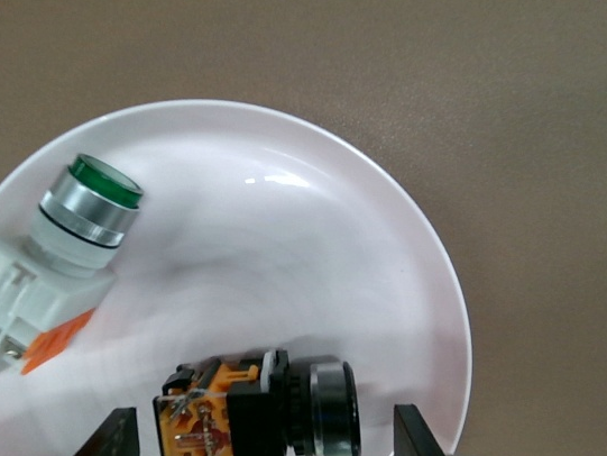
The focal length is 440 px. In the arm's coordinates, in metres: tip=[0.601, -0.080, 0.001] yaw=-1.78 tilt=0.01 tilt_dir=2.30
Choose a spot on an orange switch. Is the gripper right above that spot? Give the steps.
Orange switch: pixel (258, 422)
Spot straight below the gripper: (265, 413)
Offset right in the image ≈ -0.001 m
Offset up in the image ≈ 0.008 m, after correcting for the viewing angle (in raw pixels, the point is below the landing spot)
Image right, in the arm's axes = (cos(yaw), sin(yaw)) = (cos(-1.78), sin(-1.78)) = (-0.208, -0.978)
Image up, in the arm's axes = (-sin(yaw), cos(yaw)) = (0.978, -0.208)
Move = offset right · image right + offset up · image up = -0.001 · (-0.208, -0.978) + 0.008 · (0.978, -0.208) = (0.008, -0.001) m
New position = tip + move = (0.601, -0.080) + (0.008, -0.001) = (0.609, -0.081) m
Length of the move = √(0.008² + (-0.001)²) = 0.008 m
Lined up (within 0.02 m)? 0.008 < 0.02, so yes
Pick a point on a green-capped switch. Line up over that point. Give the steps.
Green-capped switch: pixel (44, 275)
Spot straight below the gripper: (265, 413)
Offset right in the image ≈ -0.063 m
Offset up in the image ≈ 0.058 m
Image right, in the arm's axes = (cos(yaw), sin(yaw)) = (cos(-1.78), sin(-1.78)) = (-0.208, -0.978)
Image up, in the arm's axes = (-sin(yaw), cos(yaw)) = (0.978, -0.208)
Move = offset right · image right + offset up · image up = -0.063 · (-0.208, -0.978) + 0.058 · (0.978, -0.208) = (0.070, 0.050) m
New position = tip + move = (0.601, -0.080) + (0.070, 0.050) = (0.671, -0.030) m
Length of the move = √(0.070² + 0.050²) = 0.086 m
Lined up already (within 0.02 m)? 0.086 ≥ 0.02, so no
